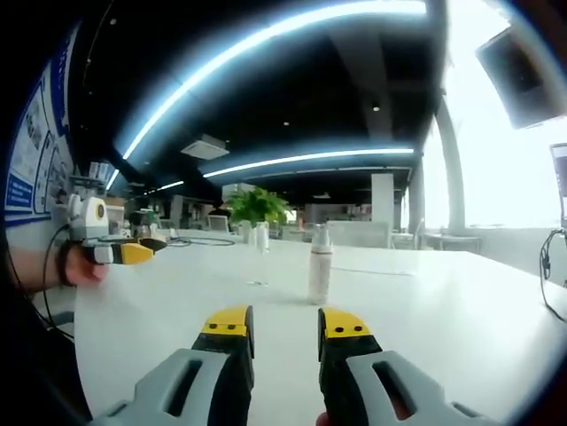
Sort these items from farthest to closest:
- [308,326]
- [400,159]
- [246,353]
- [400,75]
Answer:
1. [400,159]
2. [400,75]
3. [308,326]
4. [246,353]

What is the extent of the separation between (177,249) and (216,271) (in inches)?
13.16

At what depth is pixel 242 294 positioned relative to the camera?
30.4 centimetres

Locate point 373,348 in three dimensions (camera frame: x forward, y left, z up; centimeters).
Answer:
(6.1, -3.5, -5.5)

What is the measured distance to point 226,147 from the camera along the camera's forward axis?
3.861 metres

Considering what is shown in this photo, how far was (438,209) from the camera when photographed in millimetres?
2379

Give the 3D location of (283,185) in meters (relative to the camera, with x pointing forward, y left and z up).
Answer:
(5.162, 0.203, 0.940)

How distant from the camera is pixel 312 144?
3.724 meters

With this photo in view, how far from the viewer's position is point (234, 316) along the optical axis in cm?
8.6

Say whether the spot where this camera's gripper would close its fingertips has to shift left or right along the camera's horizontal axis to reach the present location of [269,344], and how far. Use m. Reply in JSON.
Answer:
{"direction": "left", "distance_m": 0.034}

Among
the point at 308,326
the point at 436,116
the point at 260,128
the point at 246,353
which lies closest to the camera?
the point at 246,353

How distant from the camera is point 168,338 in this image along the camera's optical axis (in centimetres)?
13.7

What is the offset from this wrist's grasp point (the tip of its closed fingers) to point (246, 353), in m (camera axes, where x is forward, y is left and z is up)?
(-0.062, 0.031, -0.003)

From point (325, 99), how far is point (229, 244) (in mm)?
2592

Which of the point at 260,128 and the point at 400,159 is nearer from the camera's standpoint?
the point at 260,128

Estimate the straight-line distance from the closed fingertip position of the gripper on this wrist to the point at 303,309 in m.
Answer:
0.153

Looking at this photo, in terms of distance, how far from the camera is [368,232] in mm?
1229

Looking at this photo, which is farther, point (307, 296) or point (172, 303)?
point (307, 296)

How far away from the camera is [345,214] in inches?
201.63

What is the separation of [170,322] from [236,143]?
13.520ft

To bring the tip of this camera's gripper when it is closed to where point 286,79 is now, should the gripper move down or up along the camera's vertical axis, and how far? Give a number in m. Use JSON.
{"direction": "up", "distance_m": 1.964}

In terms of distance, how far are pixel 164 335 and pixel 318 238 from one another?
246mm

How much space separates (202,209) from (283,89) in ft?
12.391

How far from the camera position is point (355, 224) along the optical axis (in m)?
1.305

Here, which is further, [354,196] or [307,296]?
[354,196]

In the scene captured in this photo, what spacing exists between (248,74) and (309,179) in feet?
11.154

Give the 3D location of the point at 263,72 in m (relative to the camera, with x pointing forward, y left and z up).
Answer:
(1.895, 0.365, 1.940)
